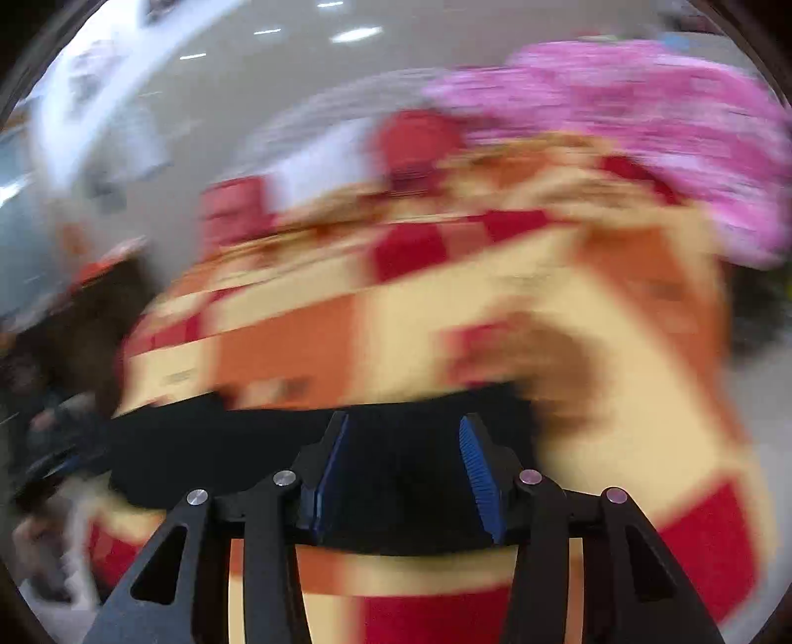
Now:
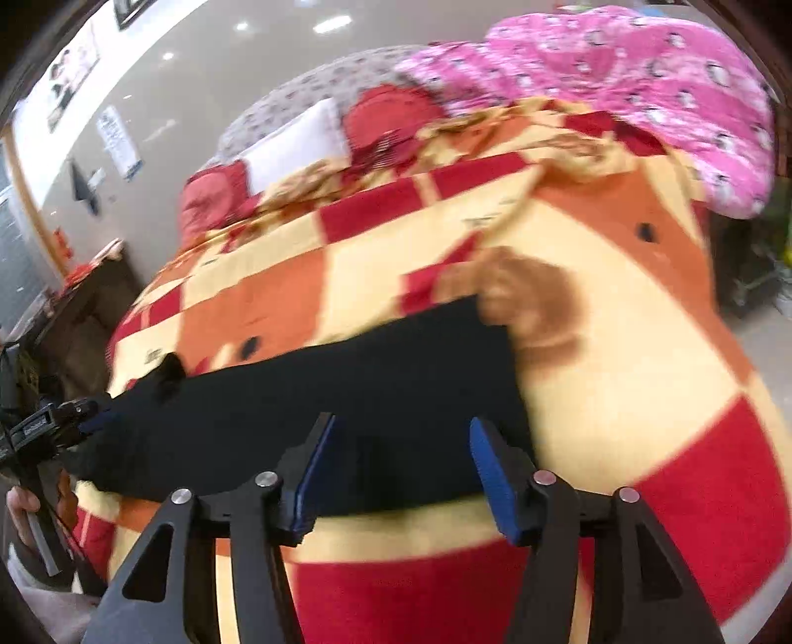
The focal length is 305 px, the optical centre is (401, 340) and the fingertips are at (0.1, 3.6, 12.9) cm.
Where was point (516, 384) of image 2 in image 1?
[540, 452]
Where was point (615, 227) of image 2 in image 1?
[636, 289]
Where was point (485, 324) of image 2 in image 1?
[517, 397]
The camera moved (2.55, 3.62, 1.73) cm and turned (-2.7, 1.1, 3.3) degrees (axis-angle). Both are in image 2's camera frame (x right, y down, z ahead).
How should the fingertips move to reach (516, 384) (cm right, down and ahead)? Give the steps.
Same point in image 1: (540, 452)
Lens distortion: too large to triangulate
Depth ≈ 14.7 cm
Right of the camera ≈ 5.9 cm
Down from the camera ≈ 2.3 cm
Offset = (right, down, depth) - fingertips = (5.9, 2.3, 14.7) - (0.1, 3.6, 12.9) = (5.8, -1.3, 1.8) cm
Between the fingers? no
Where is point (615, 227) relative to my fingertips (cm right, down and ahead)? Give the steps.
Same point in image 1: (636, 289)
Lens distortion: too large to triangulate
Depth ≈ 20.4 cm
Right of the camera ≈ 18.6 cm
Down from the camera ≈ -9.8 cm
Offset = (right, down, depth) - fingertips = (18.6, -9.8, 20.4) - (0.1, 3.6, 12.9) = (18.5, -13.4, 7.5) cm
Between the fingers? no
